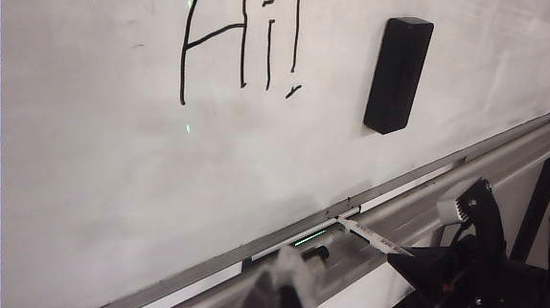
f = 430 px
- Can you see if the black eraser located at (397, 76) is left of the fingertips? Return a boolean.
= False
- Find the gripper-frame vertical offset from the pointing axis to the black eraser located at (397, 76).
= 10.7 cm down
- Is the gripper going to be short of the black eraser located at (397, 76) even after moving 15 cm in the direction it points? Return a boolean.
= True
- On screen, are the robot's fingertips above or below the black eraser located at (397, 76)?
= Below
